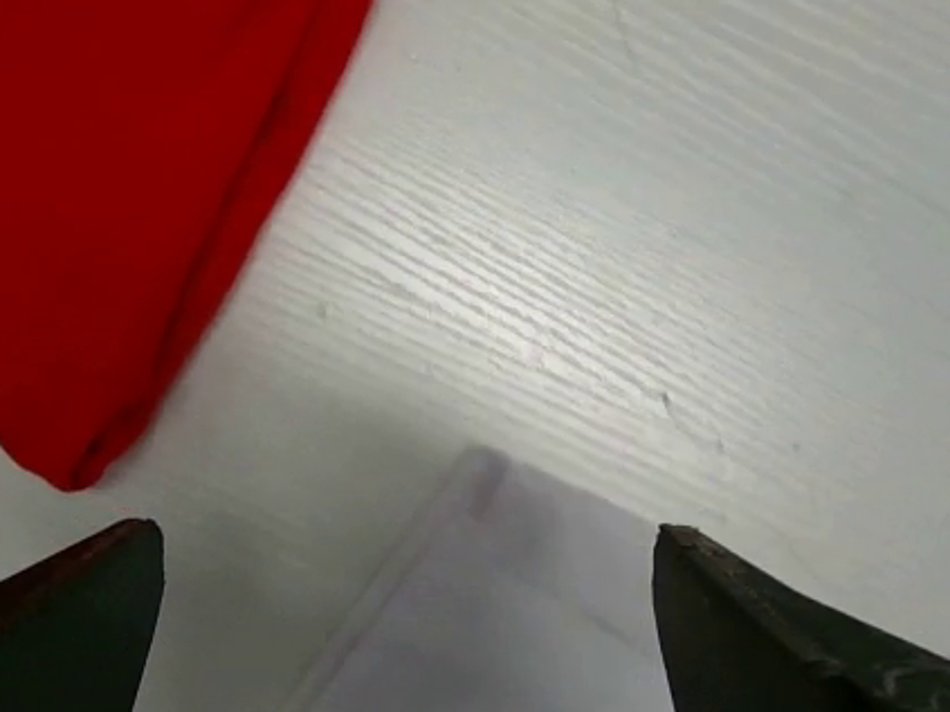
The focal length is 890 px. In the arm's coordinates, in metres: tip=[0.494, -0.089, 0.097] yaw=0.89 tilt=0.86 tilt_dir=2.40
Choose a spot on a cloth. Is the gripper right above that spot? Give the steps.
Cloth: pixel (25, 115)
Going straight down, the gripper lands at: (394, 499)
Gap right in the image ≈ -0.084 m
Gap up in the image ≈ 0.090 m
Image right, in the arm's axes = (cos(yaw), sin(yaw)) = (cos(0.89), sin(0.89)) = (0.629, 0.777)
Image up, in the arm's axes = (-sin(yaw), cos(yaw)) = (-0.777, 0.629)
Move = gap right × image right + gap up × image up = -0.084 × (0.629, 0.777) + 0.090 × (-0.777, 0.629) = (-0.123, -0.009) m
Target = tip + move = (0.494, -0.089) + (-0.123, -0.009) = (0.371, -0.098) m
Length of the move = √((-0.123)² + (-0.009)²) = 0.123 m
Lined up (within 0.02 m)? 0.123 ≥ 0.02, so no
